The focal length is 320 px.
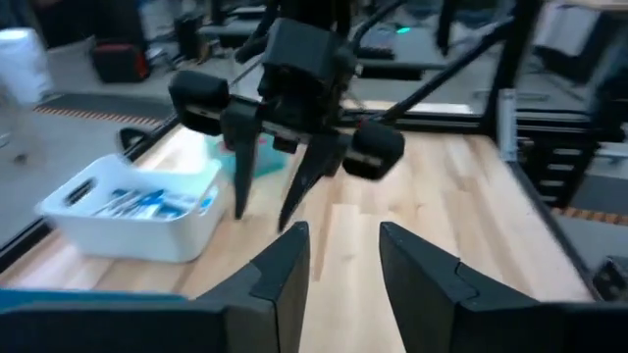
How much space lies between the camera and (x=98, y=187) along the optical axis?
0.47 meters

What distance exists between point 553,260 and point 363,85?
2.455 feet

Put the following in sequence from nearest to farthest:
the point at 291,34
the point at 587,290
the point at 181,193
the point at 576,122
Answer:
the point at 291,34 → the point at 587,290 → the point at 181,193 → the point at 576,122

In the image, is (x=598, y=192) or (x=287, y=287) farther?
(x=598, y=192)

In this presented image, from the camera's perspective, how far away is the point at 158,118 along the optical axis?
2.83 metres

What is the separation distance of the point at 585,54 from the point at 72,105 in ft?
16.27

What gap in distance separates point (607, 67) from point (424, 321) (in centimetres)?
84.0

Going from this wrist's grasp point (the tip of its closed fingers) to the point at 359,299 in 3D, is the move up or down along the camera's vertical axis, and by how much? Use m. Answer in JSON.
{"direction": "down", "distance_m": 0.120}

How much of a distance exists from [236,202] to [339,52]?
0.13m

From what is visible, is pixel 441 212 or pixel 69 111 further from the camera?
pixel 69 111

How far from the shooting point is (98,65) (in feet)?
11.36

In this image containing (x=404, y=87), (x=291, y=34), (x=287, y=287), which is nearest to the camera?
(x=287, y=287)

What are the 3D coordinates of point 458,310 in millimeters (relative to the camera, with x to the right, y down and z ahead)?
(26, 24, 58)

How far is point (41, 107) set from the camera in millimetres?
3036

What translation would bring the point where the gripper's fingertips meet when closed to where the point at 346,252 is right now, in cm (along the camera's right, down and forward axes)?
(3.0, 7.9, 31.7)

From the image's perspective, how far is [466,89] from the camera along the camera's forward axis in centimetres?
330.1

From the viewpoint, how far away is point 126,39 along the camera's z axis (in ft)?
12.04

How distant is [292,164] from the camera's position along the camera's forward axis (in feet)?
2.02

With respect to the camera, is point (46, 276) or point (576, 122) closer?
point (46, 276)

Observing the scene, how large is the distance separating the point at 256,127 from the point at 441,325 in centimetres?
20.3

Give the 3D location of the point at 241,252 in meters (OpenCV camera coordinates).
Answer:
(-0.101, 0.099, 0.429)

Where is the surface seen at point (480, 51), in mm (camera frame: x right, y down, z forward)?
(320, -250, 616)

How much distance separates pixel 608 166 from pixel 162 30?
499.6 cm

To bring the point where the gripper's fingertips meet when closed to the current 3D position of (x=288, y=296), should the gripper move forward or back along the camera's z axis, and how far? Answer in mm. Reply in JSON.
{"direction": "back", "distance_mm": 42}

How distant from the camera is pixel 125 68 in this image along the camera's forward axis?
11.577 feet

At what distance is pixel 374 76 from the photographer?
100.6cm

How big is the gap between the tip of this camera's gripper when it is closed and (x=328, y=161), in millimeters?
145
